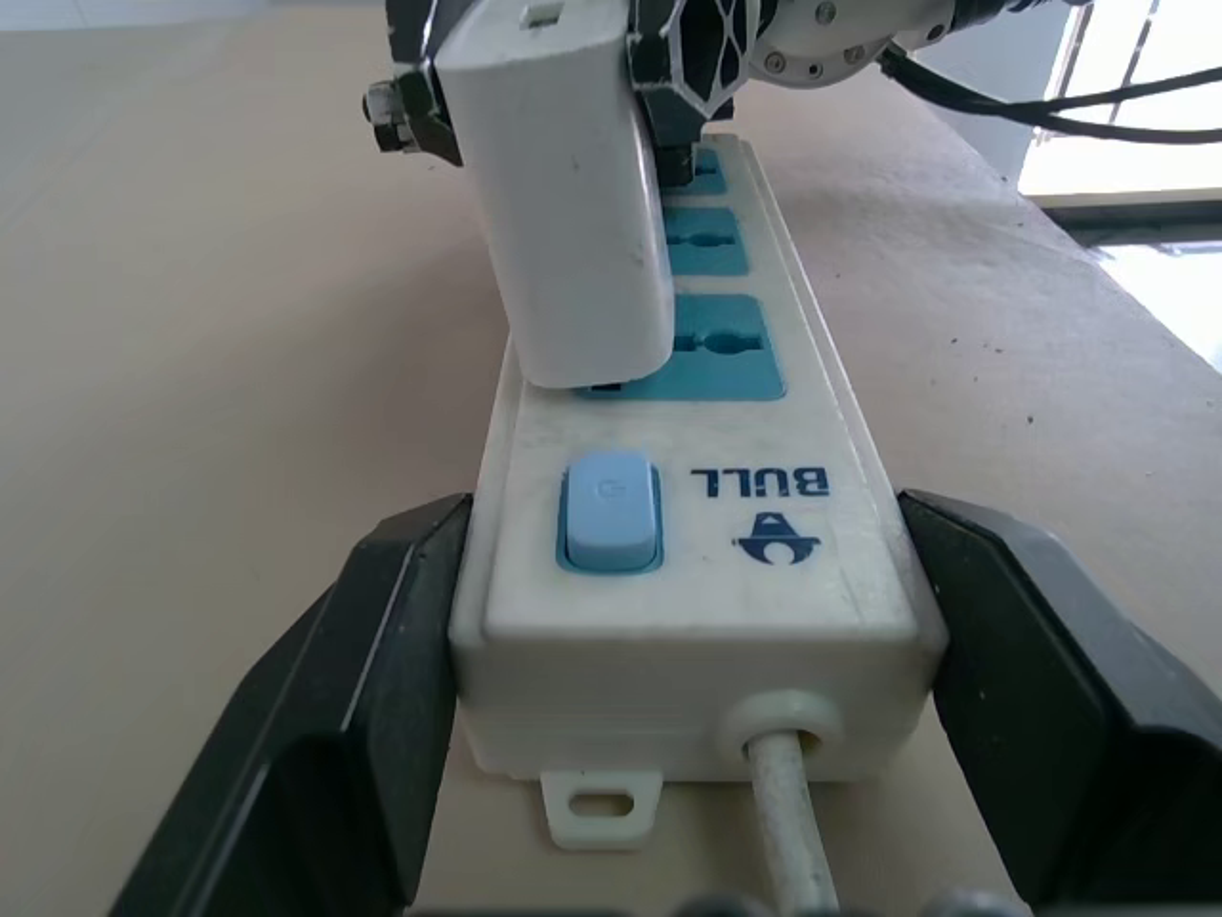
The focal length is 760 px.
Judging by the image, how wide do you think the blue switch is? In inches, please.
0.5

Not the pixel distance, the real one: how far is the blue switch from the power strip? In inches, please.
0.8

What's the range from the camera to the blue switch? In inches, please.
3.7

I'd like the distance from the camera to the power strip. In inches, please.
3.5

